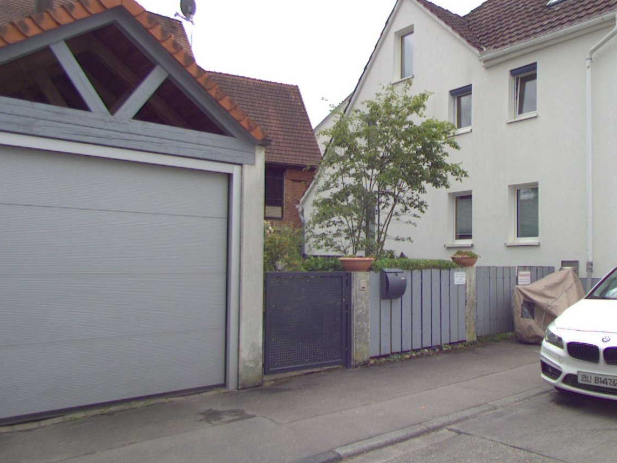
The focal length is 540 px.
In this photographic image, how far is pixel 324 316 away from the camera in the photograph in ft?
23.0

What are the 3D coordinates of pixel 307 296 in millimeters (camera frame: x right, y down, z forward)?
(9, 797, 6825)

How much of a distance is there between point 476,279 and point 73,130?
6226 millimetres

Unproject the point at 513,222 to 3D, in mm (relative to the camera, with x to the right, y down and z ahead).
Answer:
(4513, -183, 11323)

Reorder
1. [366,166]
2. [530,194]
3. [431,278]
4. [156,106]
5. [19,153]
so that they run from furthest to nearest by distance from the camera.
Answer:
[530,194] → [366,166] → [431,278] → [156,106] → [19,153]

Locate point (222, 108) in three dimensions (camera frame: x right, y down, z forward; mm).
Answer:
(-942, -1324, 6202)

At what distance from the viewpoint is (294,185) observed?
30.5 metres

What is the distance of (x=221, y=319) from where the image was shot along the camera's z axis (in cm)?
629

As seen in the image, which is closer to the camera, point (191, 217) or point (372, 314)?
point (191, 217)

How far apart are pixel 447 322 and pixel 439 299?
0.41 metres

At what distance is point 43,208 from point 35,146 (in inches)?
21.5

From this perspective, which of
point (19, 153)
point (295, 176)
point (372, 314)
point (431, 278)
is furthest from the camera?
point (295, 176)

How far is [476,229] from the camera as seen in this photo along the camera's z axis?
11.9 meters

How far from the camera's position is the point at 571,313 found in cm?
547

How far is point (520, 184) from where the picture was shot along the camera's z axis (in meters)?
11.3

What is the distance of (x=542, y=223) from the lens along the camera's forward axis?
34.6 feet

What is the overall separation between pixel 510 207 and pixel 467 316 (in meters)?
3.83

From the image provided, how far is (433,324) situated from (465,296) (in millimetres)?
819

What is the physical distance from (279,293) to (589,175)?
663 centimetres

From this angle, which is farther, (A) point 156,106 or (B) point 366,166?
(B) point 366,166

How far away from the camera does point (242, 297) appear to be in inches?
248

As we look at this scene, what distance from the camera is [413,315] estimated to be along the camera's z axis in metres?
7.85

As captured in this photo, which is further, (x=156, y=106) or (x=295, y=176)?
(x=295, y=176)
